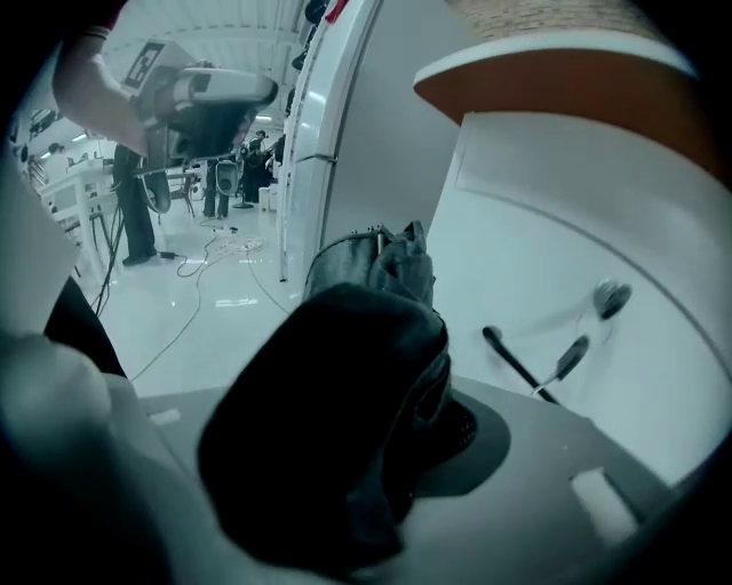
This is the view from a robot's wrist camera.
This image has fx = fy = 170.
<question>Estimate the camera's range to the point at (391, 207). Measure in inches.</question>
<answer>Around 21.8 in.</answer>
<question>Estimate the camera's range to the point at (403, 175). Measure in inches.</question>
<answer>Around 19.8 in.</answer>
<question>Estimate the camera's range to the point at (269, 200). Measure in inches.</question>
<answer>Around 111.2 in.</answer>
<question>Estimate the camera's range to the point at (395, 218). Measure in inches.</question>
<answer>Around 23.1 in.</answer>
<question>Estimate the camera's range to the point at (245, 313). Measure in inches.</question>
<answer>Around 30.4 in.</answer>
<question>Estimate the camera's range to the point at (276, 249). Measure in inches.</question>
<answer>Around 56.2 in.</answer>
